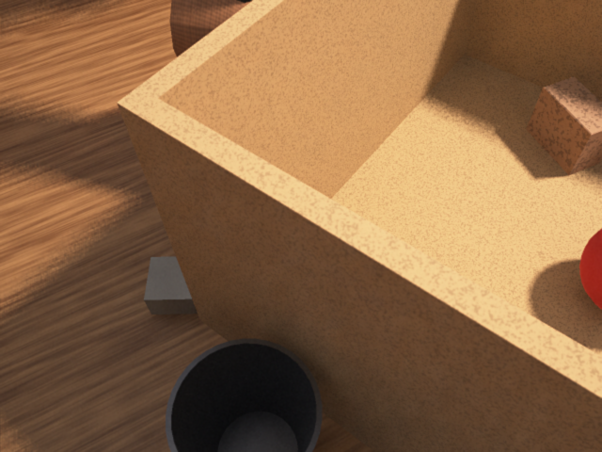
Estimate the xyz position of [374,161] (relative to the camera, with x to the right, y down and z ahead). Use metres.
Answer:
(0.066, -0.058, 0.520)

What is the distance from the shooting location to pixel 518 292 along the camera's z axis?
44.0cm

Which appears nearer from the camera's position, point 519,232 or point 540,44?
point 519,232

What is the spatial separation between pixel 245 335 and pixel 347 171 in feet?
0.590

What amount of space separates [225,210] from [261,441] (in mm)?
191

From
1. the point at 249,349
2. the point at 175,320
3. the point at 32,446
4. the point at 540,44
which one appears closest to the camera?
the point at 249,349

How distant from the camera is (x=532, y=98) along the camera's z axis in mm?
561

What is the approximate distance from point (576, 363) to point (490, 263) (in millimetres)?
281

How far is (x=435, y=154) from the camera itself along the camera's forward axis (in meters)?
0.522

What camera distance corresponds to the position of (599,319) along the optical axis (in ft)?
1.397

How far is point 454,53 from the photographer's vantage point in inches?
22.54

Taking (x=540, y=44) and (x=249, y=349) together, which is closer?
(x=249, y=349)

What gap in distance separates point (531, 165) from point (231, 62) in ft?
1.079

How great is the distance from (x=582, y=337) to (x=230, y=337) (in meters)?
0.254

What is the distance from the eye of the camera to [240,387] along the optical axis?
366mm

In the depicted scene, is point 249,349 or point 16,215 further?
point 16,215

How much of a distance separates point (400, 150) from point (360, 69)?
0.129 meters

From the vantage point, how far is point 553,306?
1.420 ft

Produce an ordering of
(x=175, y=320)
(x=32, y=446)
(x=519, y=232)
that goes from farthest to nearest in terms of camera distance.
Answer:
(x=519, y=232), (x=175, y=320), (x=32, y=446)

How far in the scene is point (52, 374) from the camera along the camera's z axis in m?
0.416

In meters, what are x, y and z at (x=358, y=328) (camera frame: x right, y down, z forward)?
(0.026, 0.046, 0.258)

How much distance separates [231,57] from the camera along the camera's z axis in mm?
287

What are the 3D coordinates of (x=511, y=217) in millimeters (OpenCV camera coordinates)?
(175, -7, 480)
